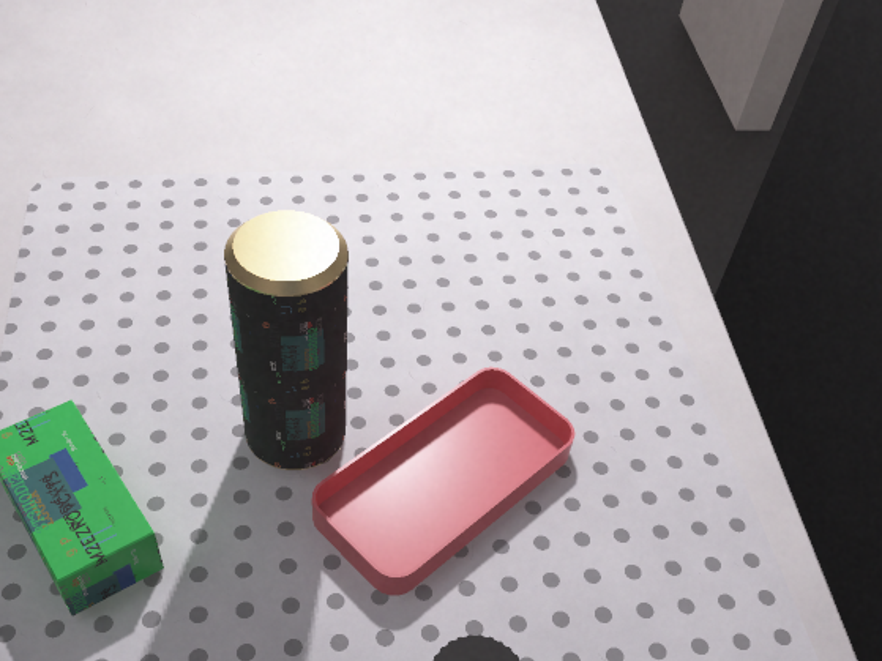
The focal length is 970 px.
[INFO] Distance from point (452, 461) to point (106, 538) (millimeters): 177
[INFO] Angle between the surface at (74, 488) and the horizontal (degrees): 0
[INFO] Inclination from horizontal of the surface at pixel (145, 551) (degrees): 90
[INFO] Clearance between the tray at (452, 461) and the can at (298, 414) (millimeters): 15
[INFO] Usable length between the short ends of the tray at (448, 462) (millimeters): 133
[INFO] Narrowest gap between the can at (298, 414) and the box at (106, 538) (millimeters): 67
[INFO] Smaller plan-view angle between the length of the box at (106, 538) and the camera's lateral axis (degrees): 54
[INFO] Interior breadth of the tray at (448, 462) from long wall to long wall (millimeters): 64
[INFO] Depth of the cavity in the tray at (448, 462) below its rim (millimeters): 16
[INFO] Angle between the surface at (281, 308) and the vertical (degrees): 0
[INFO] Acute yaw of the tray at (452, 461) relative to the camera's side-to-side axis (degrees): 44
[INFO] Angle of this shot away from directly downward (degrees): 44
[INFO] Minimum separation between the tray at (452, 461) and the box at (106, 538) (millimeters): 74
